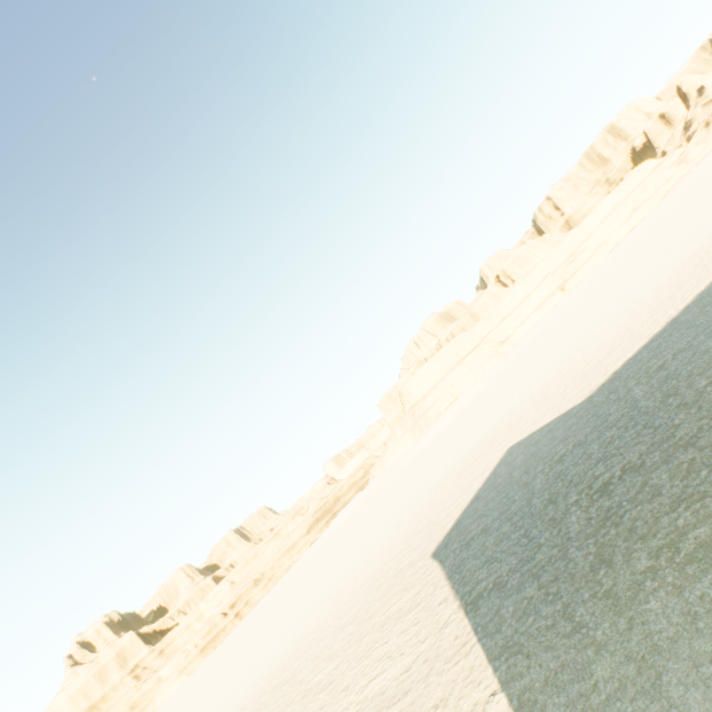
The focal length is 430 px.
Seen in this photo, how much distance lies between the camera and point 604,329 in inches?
961

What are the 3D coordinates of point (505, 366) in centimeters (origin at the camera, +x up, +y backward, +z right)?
(-154, -6276, 2110)

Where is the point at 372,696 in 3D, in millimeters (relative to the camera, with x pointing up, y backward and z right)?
(-7899, -9852, 363)

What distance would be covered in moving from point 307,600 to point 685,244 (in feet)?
110

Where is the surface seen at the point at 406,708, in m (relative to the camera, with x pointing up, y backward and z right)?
(-6.85, -8.29, 0.95)

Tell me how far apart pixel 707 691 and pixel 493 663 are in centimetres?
375

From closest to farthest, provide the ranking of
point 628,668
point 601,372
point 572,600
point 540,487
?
point 628,668
point 572,600
point 540,487
point 601,372

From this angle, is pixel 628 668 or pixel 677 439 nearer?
pixel 628 668

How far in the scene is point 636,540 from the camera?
711 cm

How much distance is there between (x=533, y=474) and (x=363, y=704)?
7.97m

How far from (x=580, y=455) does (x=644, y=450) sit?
2.71 meters

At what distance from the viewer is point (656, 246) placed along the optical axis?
35.8 metres

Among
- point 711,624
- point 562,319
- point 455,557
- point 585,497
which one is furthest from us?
point 562,319

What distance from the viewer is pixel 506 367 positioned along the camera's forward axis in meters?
59.8

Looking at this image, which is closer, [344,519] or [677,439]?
[677,439]

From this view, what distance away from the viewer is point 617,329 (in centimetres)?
2158

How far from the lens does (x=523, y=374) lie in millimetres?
37632

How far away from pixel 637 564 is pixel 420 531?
46.3 feet

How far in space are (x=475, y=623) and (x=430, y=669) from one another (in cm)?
133

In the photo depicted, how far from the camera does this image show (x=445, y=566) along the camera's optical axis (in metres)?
13.3

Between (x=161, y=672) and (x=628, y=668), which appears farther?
(x=161, y=672)

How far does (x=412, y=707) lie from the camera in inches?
321

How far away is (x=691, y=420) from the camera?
29.1ft
